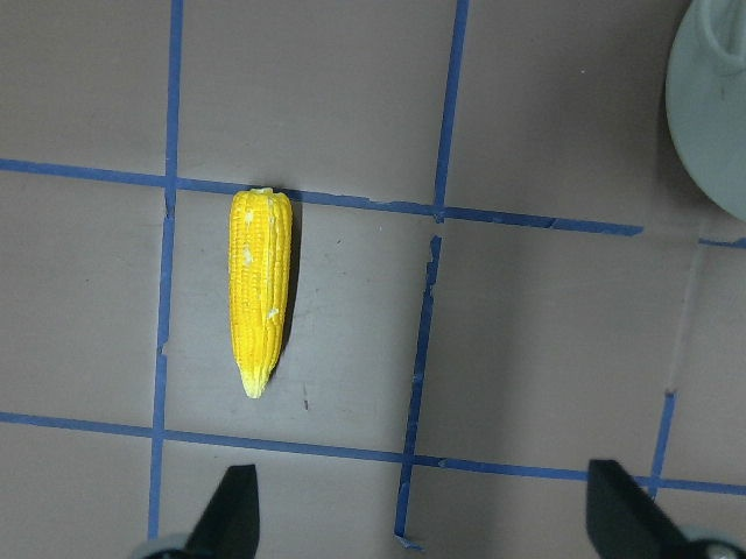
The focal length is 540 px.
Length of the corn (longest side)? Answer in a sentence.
That's around 18.6 cm.
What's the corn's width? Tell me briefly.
4.9 cm or so.
